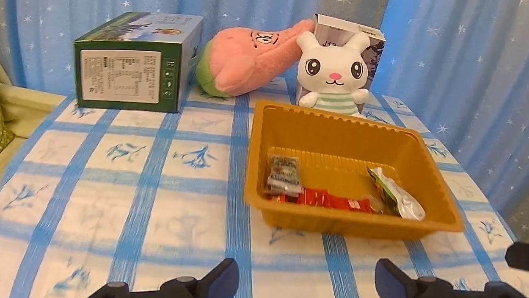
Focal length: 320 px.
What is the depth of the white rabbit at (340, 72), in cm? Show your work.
Actual size ≈ 12.1 cm
Opposite edges: (297, 72), (368, 73)
Size in pixels = √((368 − 297)² + (73 − 72)²) = 71 px
Depth = focal length × actual size ÷ size in pixels = 320 × 12.1 ÷ 71 = 54.5 cm
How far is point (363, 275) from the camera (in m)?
0.350
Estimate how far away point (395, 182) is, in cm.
49.7
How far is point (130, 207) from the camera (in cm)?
33.4
